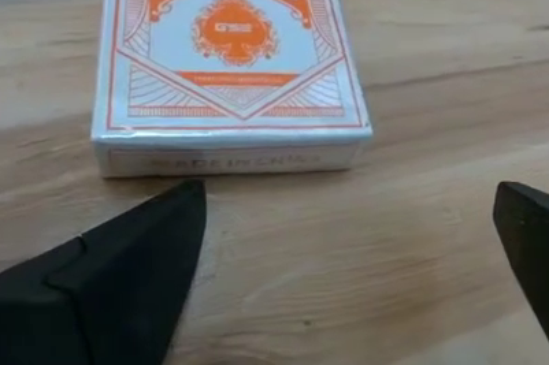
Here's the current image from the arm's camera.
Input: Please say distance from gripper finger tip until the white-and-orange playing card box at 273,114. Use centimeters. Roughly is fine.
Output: Around 3 cm, I'd say.
